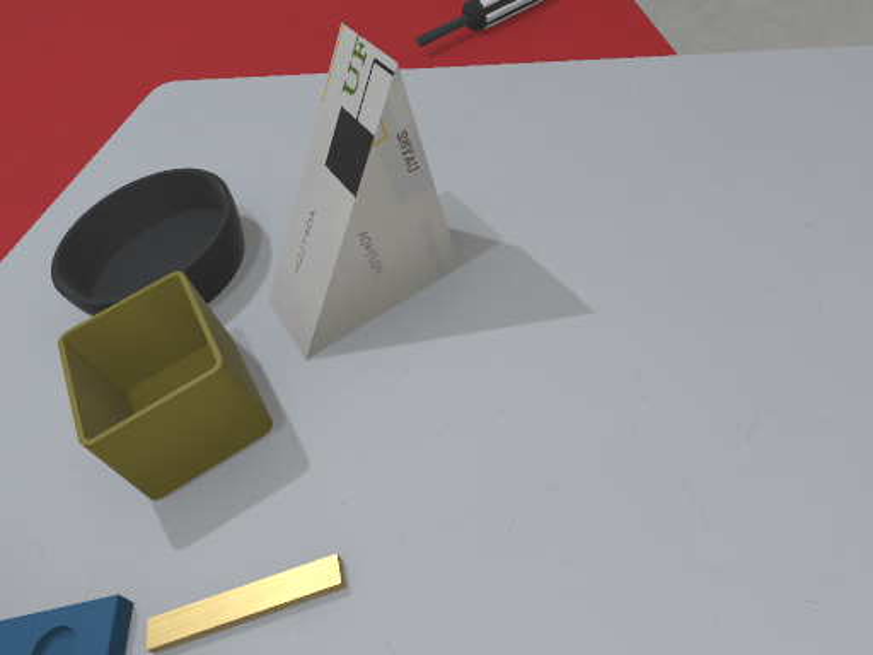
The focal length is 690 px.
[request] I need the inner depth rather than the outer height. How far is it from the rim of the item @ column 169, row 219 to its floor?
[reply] 2.4 centimetres
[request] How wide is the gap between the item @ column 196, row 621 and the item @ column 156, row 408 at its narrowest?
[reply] 5.2 centimetres
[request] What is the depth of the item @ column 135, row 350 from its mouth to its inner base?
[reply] 4.5 centimetres
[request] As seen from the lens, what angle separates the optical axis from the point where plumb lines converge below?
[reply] 41 deg
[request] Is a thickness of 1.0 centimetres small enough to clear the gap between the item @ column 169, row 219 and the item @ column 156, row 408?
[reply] yes
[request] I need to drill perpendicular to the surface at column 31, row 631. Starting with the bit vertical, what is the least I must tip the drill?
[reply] 1 deg
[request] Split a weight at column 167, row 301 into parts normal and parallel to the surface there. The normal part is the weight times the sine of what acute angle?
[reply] 0 deg
